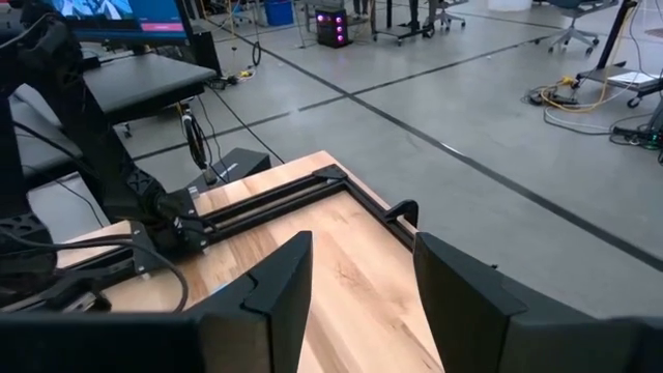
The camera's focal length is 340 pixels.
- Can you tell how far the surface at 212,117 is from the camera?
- 332.7 cm
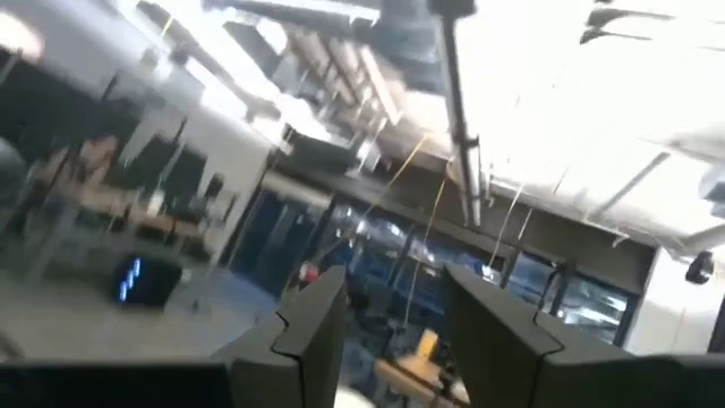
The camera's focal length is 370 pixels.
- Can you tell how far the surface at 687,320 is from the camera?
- 391.2 cm
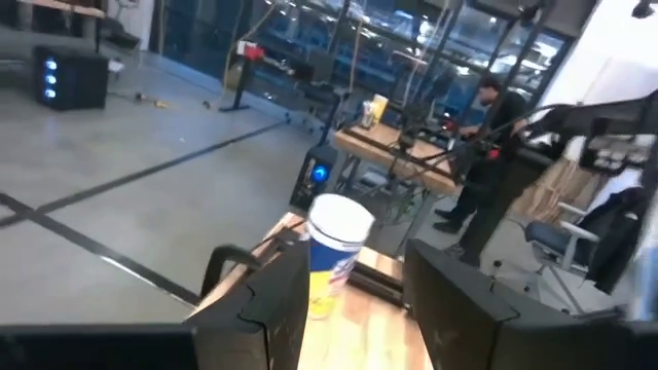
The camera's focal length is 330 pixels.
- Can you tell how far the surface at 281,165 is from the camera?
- 351.5 cm
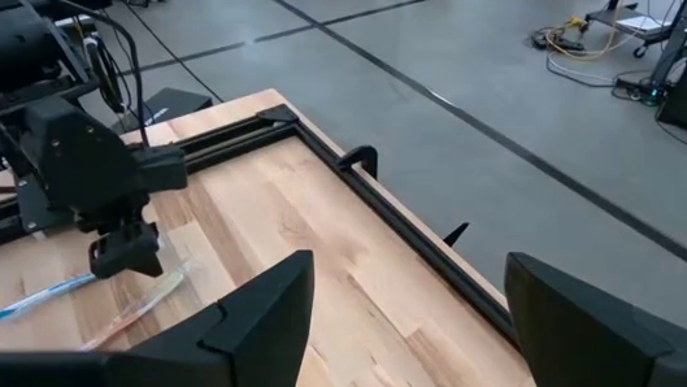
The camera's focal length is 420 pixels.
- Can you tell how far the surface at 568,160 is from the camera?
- 214.0 cm
